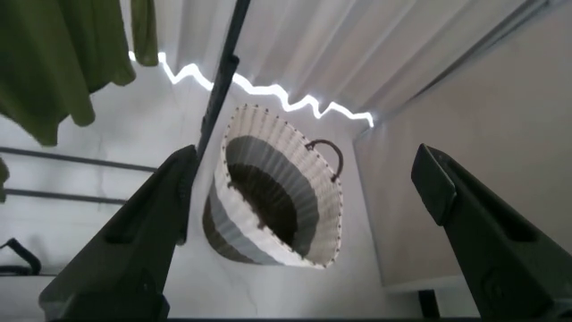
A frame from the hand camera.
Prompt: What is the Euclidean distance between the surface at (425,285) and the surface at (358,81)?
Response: Roughly 98.4 centimeters.

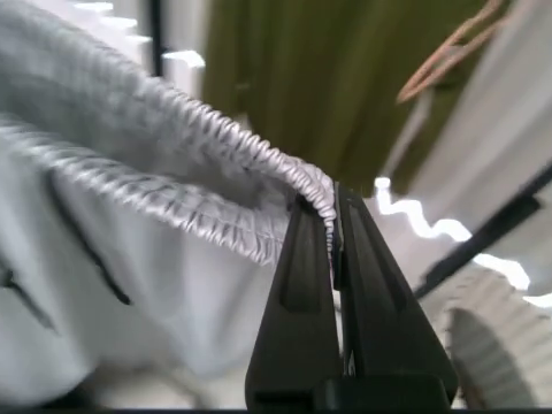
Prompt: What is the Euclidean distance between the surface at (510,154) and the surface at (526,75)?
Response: Roughly 24.7 centimeters.

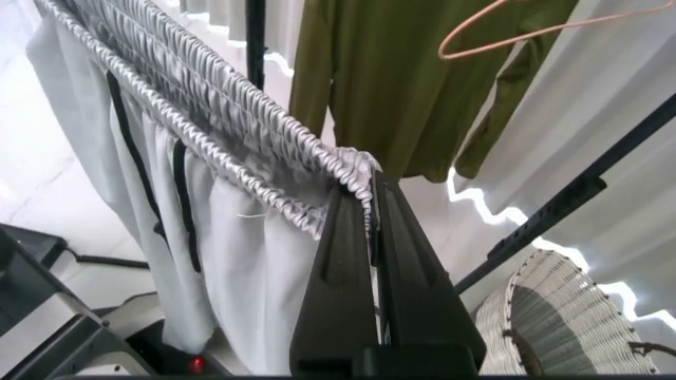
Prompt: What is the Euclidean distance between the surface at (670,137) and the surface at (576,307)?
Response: Roughly 55.4 centimeters.

